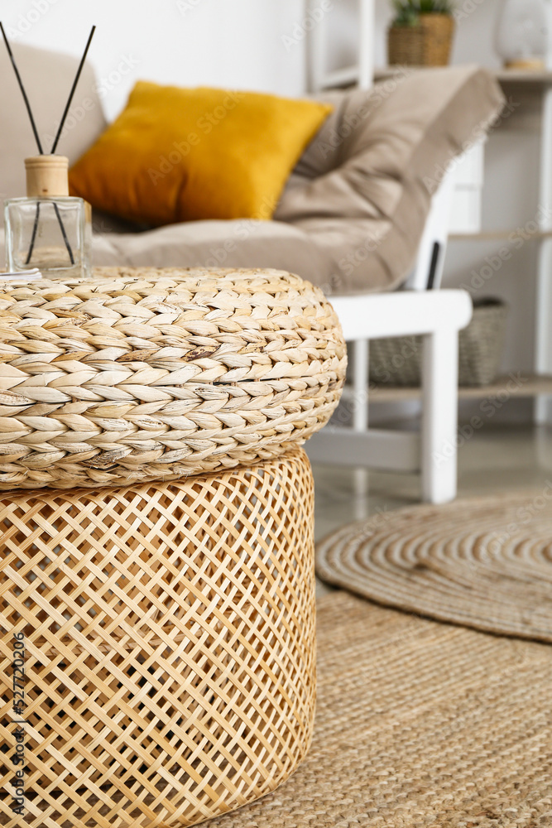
What does the yellow velvet cushion seen at column 196, row 153 measure lengthwise in m? 0.44 m
Estimate how far from the lens the black diffuser stick seen at column 73, row 90 is. Give it in m. 1.36 m
Length of the straight line joining the black diffuser stick seen at column 73, row 90 and the woven storage basket seen at column 471, row 350 in m? 1.58 m
The yellow velvet cushion seen at column 196, row 153 — depth in m? 2.18 m
